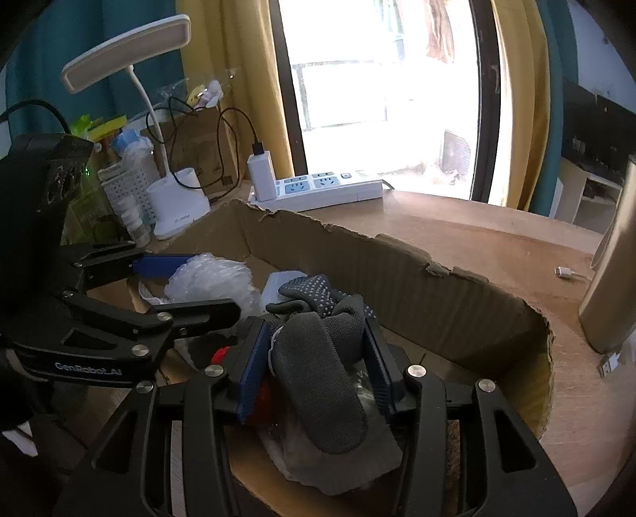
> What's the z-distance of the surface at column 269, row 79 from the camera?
15.0 inches
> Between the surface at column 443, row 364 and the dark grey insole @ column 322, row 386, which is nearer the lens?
The dark grey insole @ column 322, row 386
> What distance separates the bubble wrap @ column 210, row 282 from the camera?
5.6 inches
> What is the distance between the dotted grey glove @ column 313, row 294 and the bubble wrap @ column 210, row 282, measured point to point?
2.5 inches
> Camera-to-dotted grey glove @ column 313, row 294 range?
5.5 inches
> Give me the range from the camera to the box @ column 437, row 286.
4.8 inches
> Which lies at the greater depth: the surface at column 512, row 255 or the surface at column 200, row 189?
The surface at column 200, row 189
